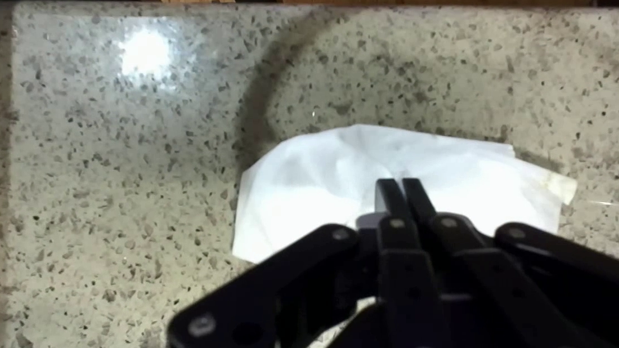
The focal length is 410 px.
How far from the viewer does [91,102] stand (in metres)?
0.209

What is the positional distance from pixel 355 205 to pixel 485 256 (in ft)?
0.309

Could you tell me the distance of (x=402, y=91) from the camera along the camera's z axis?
0.202m

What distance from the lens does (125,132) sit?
0.208 meters

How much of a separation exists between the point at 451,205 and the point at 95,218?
0.174 meters

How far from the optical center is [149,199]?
20.7 centimetres

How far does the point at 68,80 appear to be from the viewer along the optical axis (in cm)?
20.9

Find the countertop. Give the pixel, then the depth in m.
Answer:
[124,206], 0.208 m

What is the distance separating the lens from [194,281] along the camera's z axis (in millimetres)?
206

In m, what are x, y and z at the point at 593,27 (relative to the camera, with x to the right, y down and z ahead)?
(0.140, -0.072, 0.195)

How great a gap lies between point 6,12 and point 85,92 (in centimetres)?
5.6

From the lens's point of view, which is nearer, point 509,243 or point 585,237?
point 509,243

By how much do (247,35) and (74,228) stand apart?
0.129 metres

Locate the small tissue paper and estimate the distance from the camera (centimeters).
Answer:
[314, 178], 19.5 centimeters

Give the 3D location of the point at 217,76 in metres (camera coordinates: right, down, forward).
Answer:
(-0.046, -0.049, 0.207)

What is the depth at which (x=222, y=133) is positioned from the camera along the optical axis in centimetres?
20.7

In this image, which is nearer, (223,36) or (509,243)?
(509,243)

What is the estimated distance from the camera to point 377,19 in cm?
20.3
